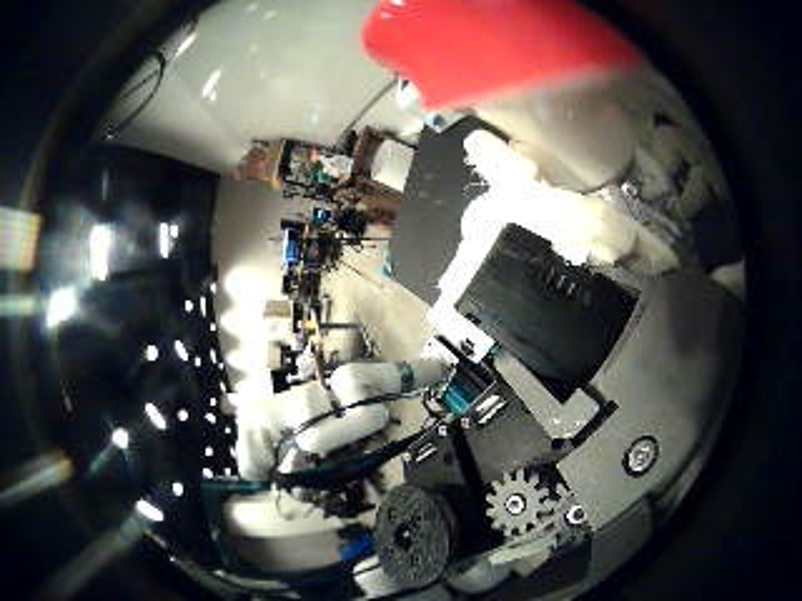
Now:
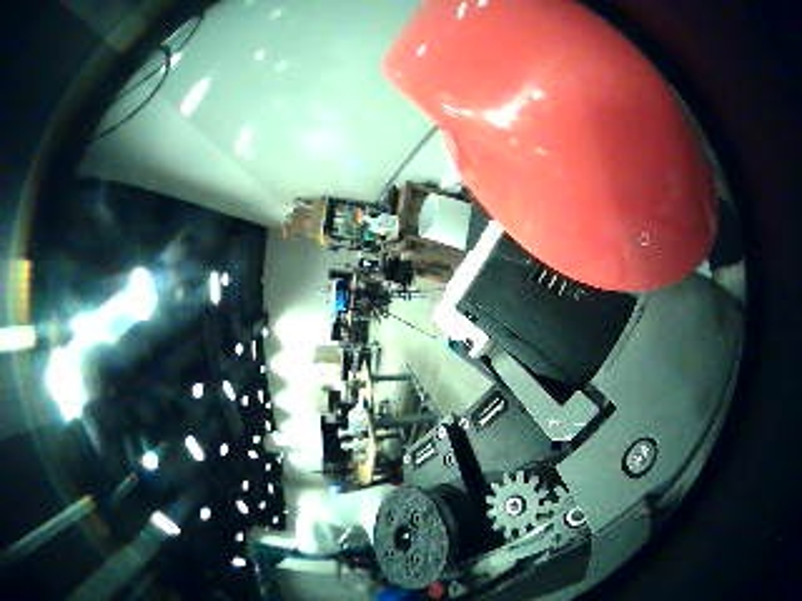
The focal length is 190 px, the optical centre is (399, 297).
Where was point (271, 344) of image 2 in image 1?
[221, 300]
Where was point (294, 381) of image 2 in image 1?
[245, 338]
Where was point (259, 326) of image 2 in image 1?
[208, 281]
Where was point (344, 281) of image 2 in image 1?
[296, 231]
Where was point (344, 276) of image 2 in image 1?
[296, 226]
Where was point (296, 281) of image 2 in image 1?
[246, 231]
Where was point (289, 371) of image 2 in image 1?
[239, 328]
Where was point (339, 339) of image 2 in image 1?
[289, 291]
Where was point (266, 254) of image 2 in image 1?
[217, 202]
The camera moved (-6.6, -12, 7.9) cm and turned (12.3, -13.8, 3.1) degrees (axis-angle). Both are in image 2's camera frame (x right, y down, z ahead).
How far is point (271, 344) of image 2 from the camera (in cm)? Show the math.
Same point in image 1: (221, 300)
Lens distortion: too large to triangulate
Depth ≈ 537.4 cm
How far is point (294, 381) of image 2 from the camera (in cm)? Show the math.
Same point in image 1: (245, 338)
Lens distortion: too large to triangulate
Depth ≈ 550.1 cm
